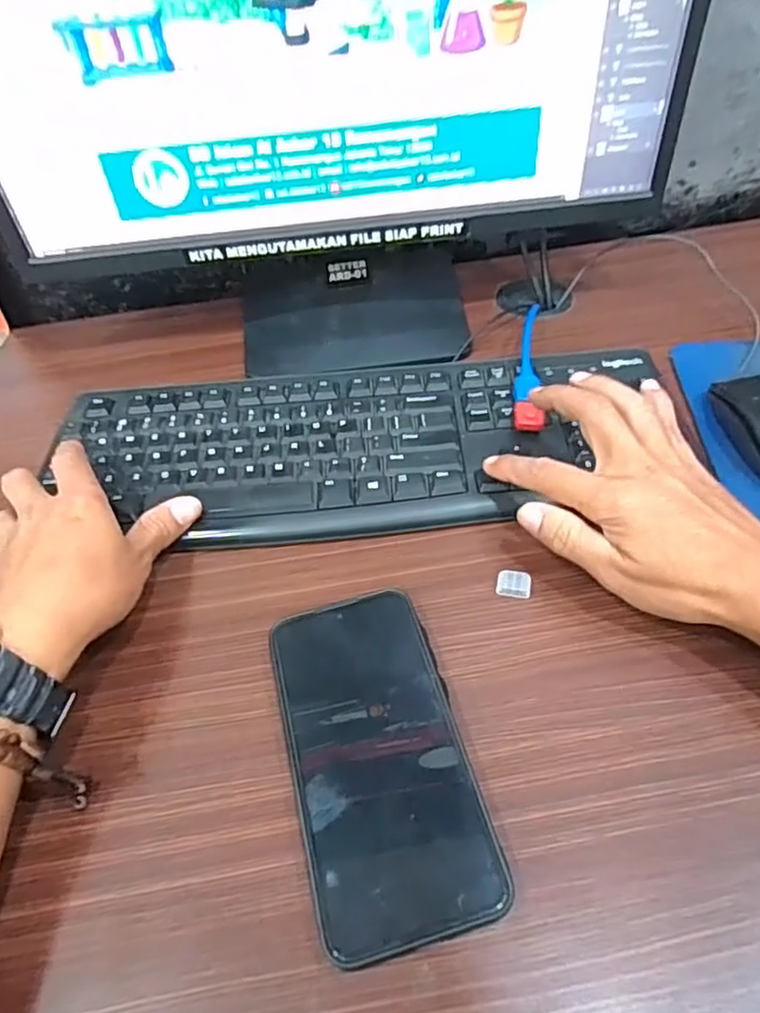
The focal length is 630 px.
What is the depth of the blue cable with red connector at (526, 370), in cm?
45.8
